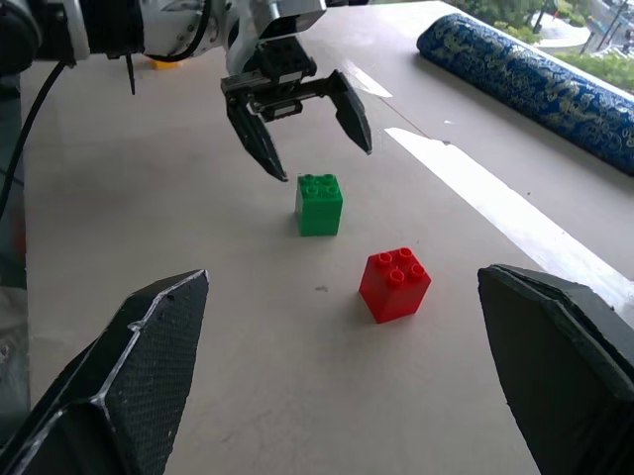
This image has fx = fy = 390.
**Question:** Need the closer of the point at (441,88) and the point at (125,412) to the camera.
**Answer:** the point at (125,412)

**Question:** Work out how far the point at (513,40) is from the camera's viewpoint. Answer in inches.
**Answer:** 19.7 in

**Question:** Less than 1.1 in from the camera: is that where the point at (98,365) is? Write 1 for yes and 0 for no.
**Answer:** 0

